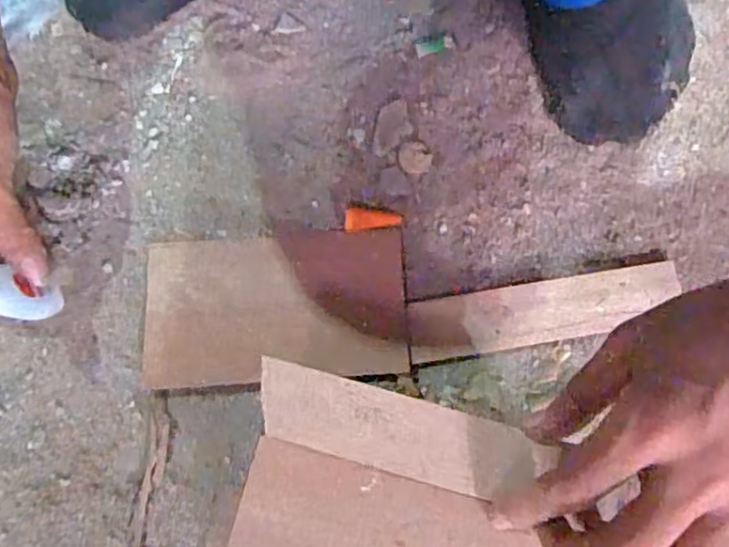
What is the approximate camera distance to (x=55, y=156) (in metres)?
0.415

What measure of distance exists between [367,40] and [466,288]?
17.3cm

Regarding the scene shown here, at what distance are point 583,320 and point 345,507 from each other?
0.595 ft

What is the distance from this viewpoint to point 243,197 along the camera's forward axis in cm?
40.9

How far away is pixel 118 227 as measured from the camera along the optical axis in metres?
0.407

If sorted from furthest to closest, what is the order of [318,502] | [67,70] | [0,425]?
[67,70] > [0,425] > [318,502]

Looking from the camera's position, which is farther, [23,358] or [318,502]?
[23,358]

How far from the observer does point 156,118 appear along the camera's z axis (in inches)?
16.62

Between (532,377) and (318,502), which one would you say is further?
(532,377)

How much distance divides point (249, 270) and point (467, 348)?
138mm

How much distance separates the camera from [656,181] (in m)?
0.408

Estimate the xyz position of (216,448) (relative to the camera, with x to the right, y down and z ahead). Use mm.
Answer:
(-86, 102, 381)

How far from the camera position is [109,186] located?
1.352ft

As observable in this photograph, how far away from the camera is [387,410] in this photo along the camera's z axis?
0.303 m

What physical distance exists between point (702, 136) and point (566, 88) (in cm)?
9.3

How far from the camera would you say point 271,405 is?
0.987 ft

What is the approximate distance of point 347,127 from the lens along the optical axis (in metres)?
0.415

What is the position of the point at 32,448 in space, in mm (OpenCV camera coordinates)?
(-193, 102, 380)

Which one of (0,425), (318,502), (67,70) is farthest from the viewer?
(67,70)

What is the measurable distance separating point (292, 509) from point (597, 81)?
299 millimetres

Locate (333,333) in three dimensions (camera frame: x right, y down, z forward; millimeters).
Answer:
(-18, 35, 383)

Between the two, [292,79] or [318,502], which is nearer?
[318,502]

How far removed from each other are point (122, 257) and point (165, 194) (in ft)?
0.156
